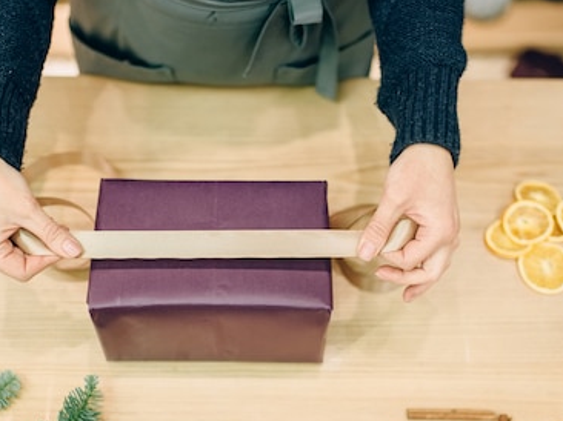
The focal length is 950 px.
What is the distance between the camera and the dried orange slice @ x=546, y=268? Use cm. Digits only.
90.1
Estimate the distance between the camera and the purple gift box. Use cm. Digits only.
77.0
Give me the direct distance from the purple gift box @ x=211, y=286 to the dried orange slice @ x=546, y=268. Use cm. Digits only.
34.0
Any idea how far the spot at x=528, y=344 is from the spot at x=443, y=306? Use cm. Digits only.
8.5
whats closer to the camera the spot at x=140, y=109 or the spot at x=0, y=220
spot at x=0, y=220
